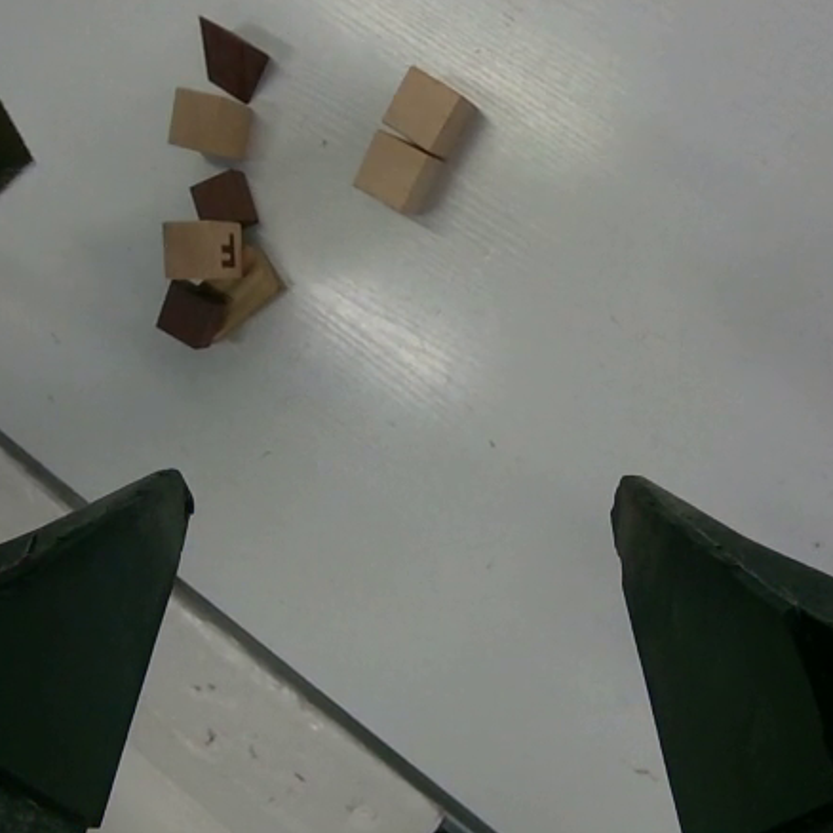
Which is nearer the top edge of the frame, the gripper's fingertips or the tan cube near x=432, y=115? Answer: the tan cube near x=432, y=115
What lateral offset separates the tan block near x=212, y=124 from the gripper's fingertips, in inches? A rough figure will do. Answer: 4 inches left
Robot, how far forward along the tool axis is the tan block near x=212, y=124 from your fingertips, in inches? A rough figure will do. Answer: 11 inches
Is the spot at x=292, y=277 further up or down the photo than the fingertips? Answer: up
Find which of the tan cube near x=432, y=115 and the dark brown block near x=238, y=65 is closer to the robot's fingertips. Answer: the tan cube
